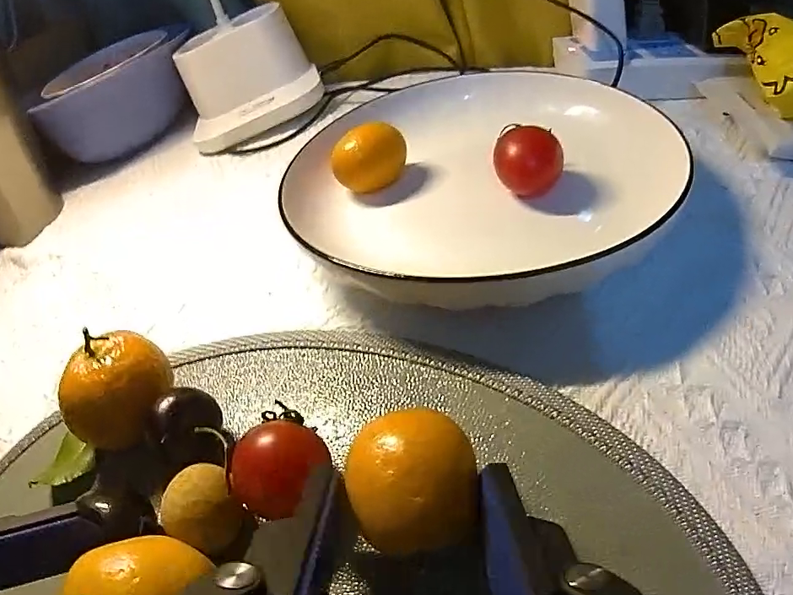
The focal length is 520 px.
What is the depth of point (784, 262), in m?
0.170
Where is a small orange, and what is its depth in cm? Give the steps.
Pixel: (412, 462)
Edge pixels: (400, 410), (423, 551)
Span in the image = √((423 - 400)² + (551 - 410)²) = 143 px
True span ≈ 3.3 cm
Depth = focal length · true span / span in the image = 520 · 3.3 / 143 = 12.0 cm
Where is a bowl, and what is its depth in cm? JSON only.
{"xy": [445, 237], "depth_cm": 20.8}
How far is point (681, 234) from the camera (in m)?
0.191
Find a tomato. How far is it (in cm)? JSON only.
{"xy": [530, 161], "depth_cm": 20.0}
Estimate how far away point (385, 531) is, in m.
0.110
